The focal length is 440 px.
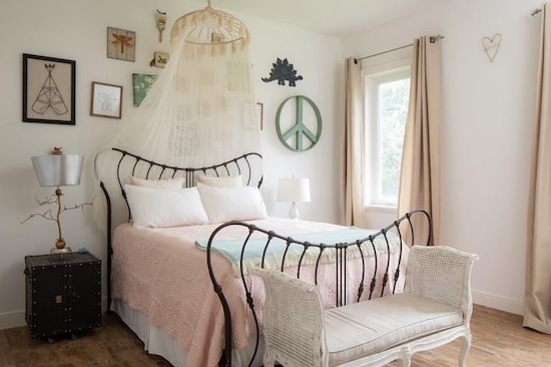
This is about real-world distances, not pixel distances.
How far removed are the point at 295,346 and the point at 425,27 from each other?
3.54 m

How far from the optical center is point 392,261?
275cm

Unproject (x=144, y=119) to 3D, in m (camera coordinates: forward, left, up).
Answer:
(3.62, 1.05, 0.51)

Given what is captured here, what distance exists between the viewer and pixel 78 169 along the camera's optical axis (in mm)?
3204

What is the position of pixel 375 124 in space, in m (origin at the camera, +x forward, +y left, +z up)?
(4.97, -1.12, 0.66)

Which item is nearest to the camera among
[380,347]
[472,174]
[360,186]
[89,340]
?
[380,347]

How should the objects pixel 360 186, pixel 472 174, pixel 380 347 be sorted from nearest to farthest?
1. pixel 380 347
2. pixel 472 174
3. pixel 360 186

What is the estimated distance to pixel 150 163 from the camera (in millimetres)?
3843

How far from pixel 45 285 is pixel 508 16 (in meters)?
4.05

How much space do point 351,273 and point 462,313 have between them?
627 mm

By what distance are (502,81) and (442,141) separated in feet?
2.39

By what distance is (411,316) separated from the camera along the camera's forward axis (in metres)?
2.19

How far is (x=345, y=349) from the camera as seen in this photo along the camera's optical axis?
6.08 ft

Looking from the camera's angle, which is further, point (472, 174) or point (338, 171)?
point (338, 171)

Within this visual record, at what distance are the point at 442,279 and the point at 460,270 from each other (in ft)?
0.40

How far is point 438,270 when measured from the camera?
8.11ft

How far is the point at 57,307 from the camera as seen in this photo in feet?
9.86

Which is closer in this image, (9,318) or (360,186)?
(9,318)

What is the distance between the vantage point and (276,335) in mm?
1993

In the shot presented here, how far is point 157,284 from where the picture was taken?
271 cm

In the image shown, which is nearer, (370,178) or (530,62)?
(530,62)

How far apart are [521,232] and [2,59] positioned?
13.8ft

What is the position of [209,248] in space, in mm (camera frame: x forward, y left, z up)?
(2091, 306, -303)
